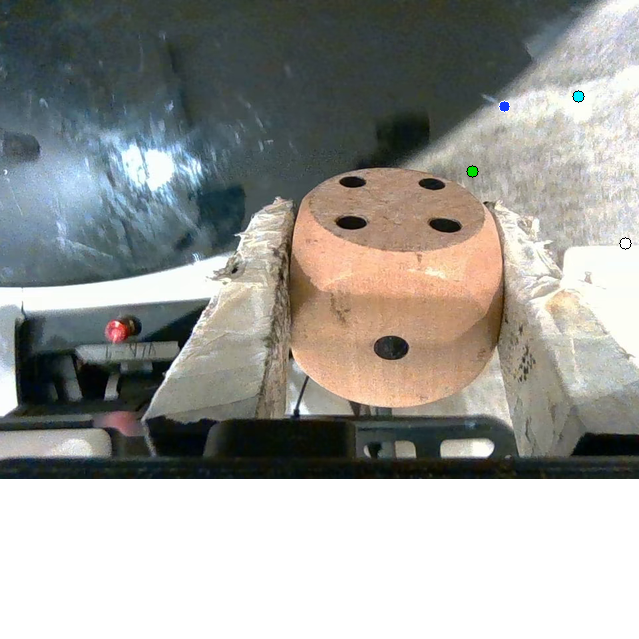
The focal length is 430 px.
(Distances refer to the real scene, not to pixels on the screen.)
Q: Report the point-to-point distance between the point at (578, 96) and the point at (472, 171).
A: approx 17.0 cm
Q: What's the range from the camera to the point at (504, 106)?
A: It's 58.6 cm away.
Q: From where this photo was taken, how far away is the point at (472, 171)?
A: Around 61.5 cm.
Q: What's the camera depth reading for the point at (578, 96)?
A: 55.6 cm, roughly.
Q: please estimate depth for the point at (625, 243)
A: It's roughly 57.3 cm from the lens.
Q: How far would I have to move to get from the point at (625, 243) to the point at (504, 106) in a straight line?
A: Estimated: 26.1 cm.
